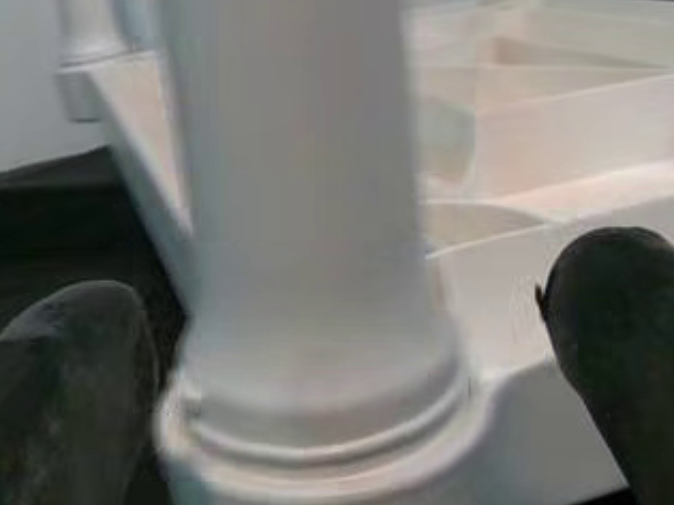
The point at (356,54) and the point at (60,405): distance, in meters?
Roughly 0.07 m.
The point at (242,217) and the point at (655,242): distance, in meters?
Roughly 0.06 m.
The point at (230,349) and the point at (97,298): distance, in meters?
Roughly 0.05 m.
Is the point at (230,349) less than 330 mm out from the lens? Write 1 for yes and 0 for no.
1
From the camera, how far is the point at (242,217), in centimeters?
About 13 cm from the camera.
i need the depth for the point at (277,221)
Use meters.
0.13 m, roughly.
